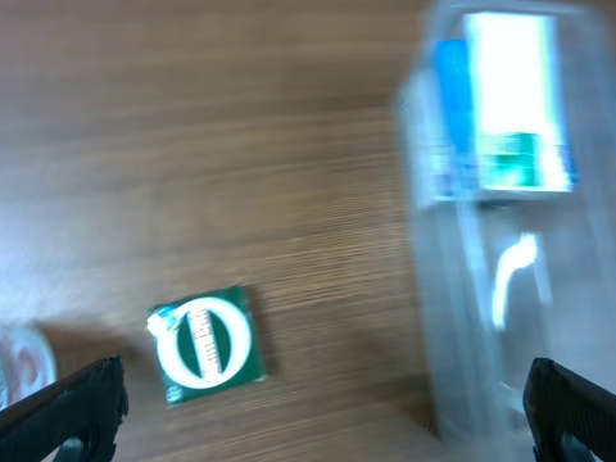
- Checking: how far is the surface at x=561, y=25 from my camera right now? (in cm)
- 28.2 cm
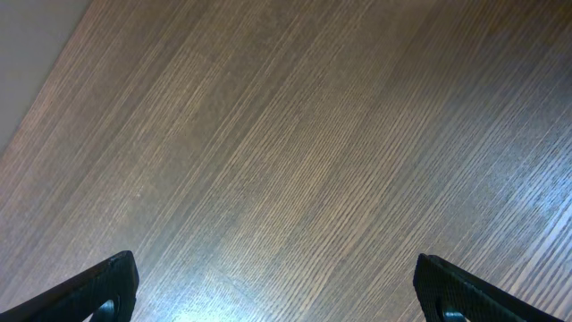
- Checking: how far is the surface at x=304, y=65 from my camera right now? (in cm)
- 28.1 cm
